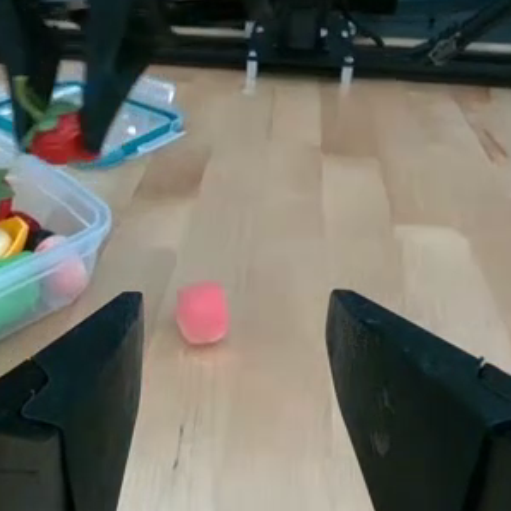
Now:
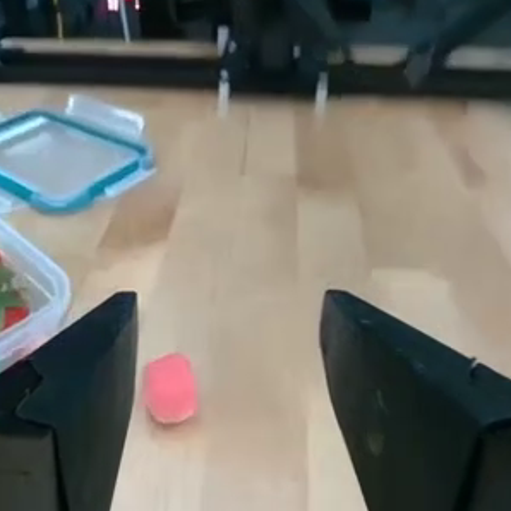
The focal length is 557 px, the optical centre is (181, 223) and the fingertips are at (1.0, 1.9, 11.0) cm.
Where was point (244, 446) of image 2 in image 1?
[271, 368]
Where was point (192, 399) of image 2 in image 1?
[224, 323]
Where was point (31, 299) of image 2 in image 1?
[71, 226]
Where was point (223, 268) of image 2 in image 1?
[251, 218]
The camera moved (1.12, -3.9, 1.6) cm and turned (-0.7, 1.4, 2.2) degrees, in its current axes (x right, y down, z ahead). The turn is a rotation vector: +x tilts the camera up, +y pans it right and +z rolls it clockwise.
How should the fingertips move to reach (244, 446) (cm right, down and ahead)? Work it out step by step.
In image 1: (271, 368)
Lens distortion: small
With the camera's turn undone = (271, 368) rotated by (0.7, -1.4, -2.2) degrees = (262, 357)
Shift in y = 357 - 446 = -89 px
Pixels from centre = 357 - 223 = 134 px
Depth = (focal length · move down - pixels from centre · move ahead) / shift = (557 · (-3.9) - 134 · 1.6) / (-89) = (-2172.3 - 214.4) / (-89) = -2386.7 / (-89) = 26.8 cm
Right of the camera = (x - centre x) · depth / focal length = (244 - 181) · 26.8 / 557 = 3.0 cm
Down from the camera = (y - centre y) · depth / focal length = (446 - 223) · 26.8 / 557 = 10.7 cm
Offset = (right, down, depth) - fingertips = (3.0, 10.7, 26.8) - (1.0, 1.9, 11.0) = (2.0, 8.8, 15.8) cm
Between the fingers? no
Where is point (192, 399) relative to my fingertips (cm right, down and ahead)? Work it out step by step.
In image 1: (224, 323)
Lens distortion: small
With the camera's turn undone = (224, 323) rotated by (0.7, -1.4, -2.2) degrees = (214, 314)
Shift in y = 314 - 399 = -85 px
Pixels from centre = 314 - 223 = 91 px
Depth = (focal length · move down - pixels from centre · move ahead) / shift = (557 · (-3.9) - 91 · 1.6) / (-85) = (-2172.3 - 145.6) / (-85) = -2317.9 / (-85) = 27.3 cm
Right of the camera = (x - centre x) · depth / focal length = (192 - 181) · 27.3 / 557 = 0.5 cm
Down from the camera = (y - centre y) · depth / focal length = (399 - 223) · 27.3 / 557 = 8.6 cm
Offset = (right, down, depth) - fingertips = (0.5, 8.6, 27.3) - (1.0, 1.9, 11.0) = (-0.5, 6.7, 16.3) cm
Between the fingers? no
